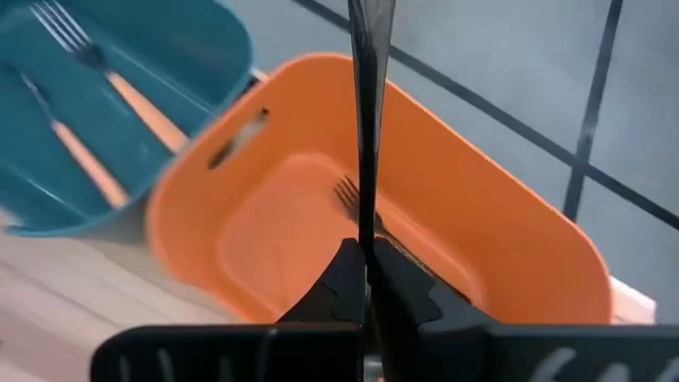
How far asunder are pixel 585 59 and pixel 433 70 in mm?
973

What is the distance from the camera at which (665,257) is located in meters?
1.521

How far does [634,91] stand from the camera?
1.869m

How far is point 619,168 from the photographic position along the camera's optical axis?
1.643 metres

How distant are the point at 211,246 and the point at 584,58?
7.489ft

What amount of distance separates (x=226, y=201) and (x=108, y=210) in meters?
0.101

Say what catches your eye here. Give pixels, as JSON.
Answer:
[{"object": "black fork", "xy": [369, 126]}]

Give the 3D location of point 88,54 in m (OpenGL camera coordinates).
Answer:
(-0.237, 0.132, -0.326)

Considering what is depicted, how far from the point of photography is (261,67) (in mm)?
1356

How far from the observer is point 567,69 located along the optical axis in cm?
179.7

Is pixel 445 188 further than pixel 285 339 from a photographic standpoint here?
Yes

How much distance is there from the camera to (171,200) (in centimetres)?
20.0

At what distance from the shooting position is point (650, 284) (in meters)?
1.448

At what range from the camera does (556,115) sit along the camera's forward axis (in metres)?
1.661

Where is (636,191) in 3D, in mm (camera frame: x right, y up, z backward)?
(1421, 6, -1617)

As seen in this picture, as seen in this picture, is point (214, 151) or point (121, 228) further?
point (121, 228)

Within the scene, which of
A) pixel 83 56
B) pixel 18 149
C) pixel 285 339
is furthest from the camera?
pixel 83 56

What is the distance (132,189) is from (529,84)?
1877 mm
